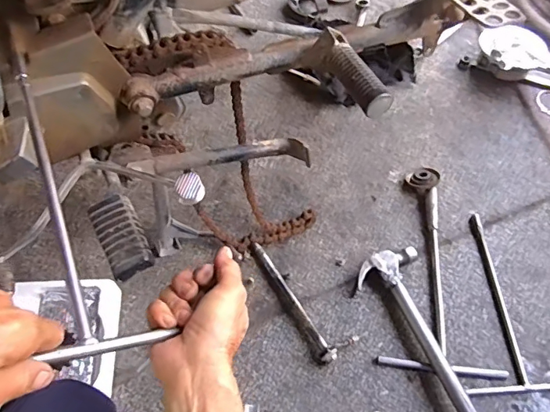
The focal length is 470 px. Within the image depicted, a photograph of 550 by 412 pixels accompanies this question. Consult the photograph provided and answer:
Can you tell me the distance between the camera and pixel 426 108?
0.971 m

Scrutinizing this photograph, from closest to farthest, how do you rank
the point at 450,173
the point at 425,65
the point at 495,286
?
1. the point at 495,286
2. the point at 450,173
3. the point at 425,65

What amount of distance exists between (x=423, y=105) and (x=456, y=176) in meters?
0.177

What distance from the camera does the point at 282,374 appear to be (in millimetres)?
726

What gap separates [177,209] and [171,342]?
53.8 cm

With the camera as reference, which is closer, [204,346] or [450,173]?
[204,346]

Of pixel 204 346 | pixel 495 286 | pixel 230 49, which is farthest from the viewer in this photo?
pixel 495 286

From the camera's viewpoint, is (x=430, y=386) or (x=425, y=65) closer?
(x=430, y=386)

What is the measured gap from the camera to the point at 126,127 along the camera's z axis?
1.818ft

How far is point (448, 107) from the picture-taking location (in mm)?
972

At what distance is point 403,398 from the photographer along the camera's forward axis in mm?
707

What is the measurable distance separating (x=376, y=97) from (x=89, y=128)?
1.011 feet

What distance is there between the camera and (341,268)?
80.2cm

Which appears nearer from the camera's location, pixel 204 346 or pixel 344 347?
pixel 204 346

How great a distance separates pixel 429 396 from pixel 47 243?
26.12 inches

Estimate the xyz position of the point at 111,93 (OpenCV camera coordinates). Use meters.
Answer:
(-0.172, -0.119, 0.497)

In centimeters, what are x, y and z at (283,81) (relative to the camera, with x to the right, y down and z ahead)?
(1.7, -26.1, 98.8)

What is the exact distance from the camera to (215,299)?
35.5 cm

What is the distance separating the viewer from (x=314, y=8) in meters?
1.065

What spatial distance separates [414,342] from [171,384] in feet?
1.689

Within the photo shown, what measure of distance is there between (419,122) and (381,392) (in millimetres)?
526

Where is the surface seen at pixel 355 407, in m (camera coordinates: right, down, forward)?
(0.120, 0.300, 0.701)

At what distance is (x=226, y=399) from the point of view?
0.321m
